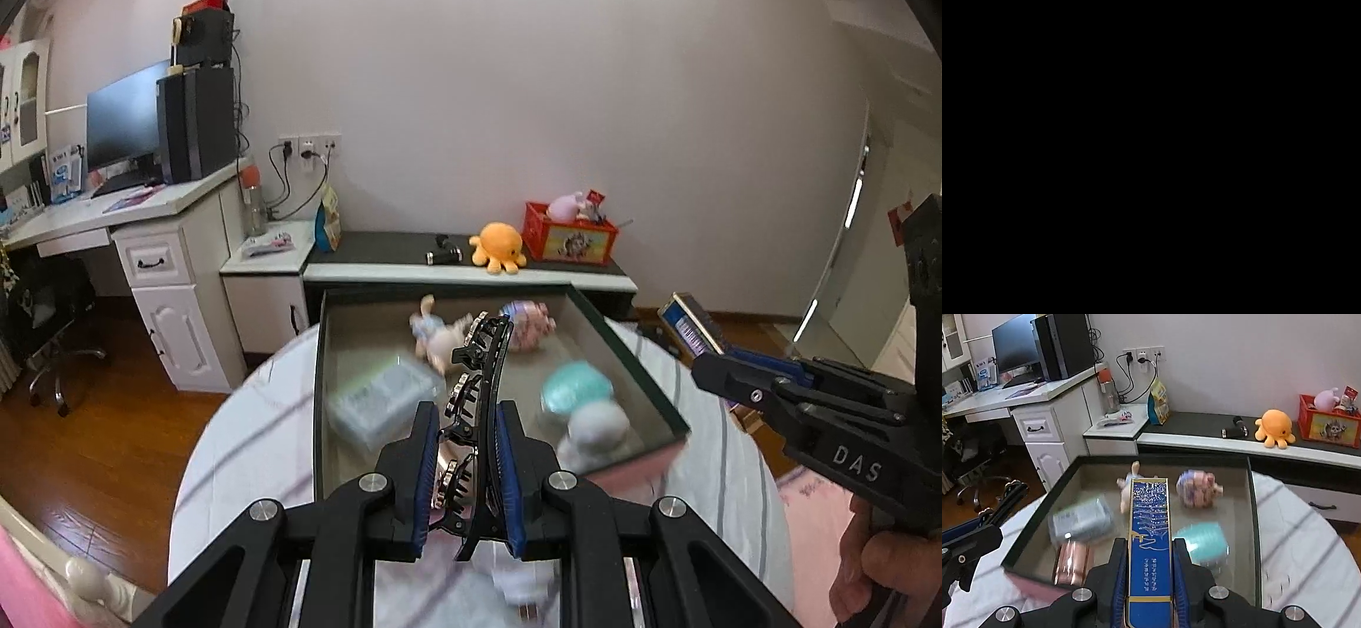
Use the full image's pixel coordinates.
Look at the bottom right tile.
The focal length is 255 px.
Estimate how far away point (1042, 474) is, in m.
1.383
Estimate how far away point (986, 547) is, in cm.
14.2
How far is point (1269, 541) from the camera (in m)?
0.292
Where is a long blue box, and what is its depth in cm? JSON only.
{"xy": [1151, 538], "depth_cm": 11.2}
